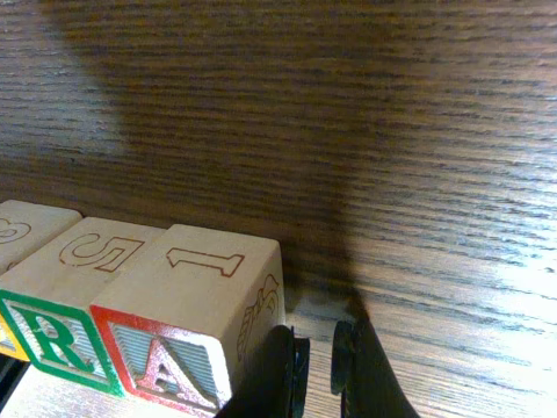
Q: I want the one farther from the camera, the spot at pixel (421, 96) or the spot at pixel (339, 298).
A: The spot at pixel (339, 298)
Q: What's the depth of the spot at pixel (399, 96) in this frame? Roughly is fine.
A: 0.06 m
Q: For the spot at pixel (357, 37) and the spot at pixel (145, 145), whose distance to the camera is larger?
A: The spot at pixel (145, 145)
Q: I'd like the distance from the camera to the spot at pixel (445, 150). Roughly is fine.
A: 0.07 m
